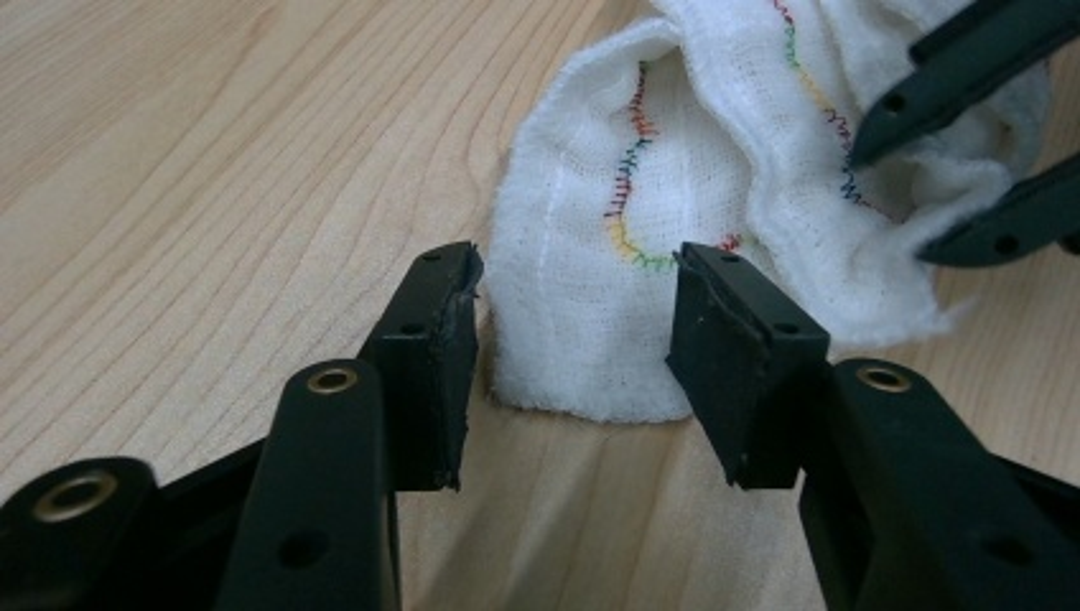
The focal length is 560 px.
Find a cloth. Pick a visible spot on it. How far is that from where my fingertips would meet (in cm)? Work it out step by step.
Where the fingertips would meet: at (589, 315), depth: about 11.2 cm
Cloth: at (683, 138), depth: about 12.5 cm
Forward = object depth - fingertip depth = 12.5 - 11.2 = 1.3 cm
Right of the fingertips: about 2.3 cm
Down from the fingertips: about -4.0 cm
Straight-line distance = sqrt(forward^2 + right^2 + down^2) = sqrt(1.3^2 + 2.3^2 + (-4.0)^2) = 4.8 cm
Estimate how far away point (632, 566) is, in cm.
9.4
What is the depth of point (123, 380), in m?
0.103
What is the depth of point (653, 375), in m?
0.105
